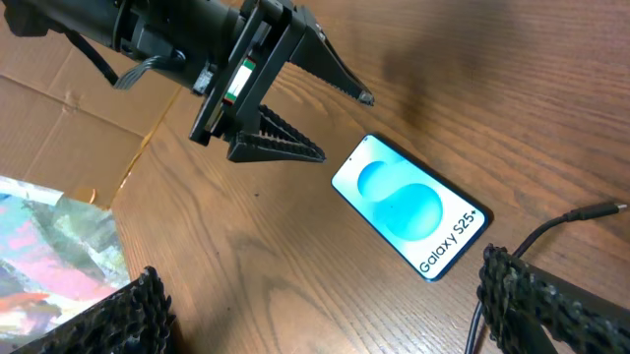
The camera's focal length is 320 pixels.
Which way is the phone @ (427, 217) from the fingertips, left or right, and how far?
Right 0.101 metres

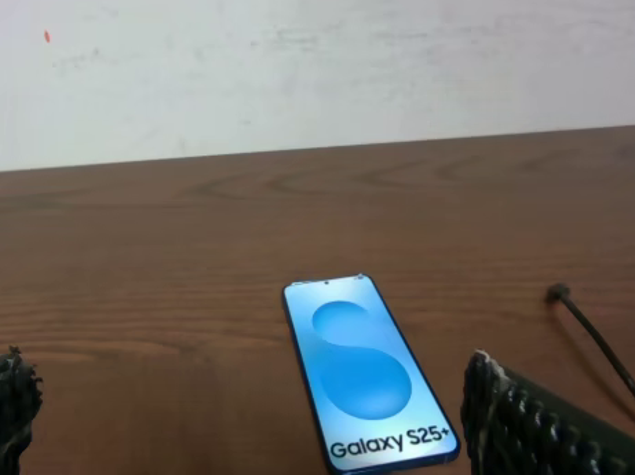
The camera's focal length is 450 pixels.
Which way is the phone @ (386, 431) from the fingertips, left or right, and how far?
Right 0.076 metres

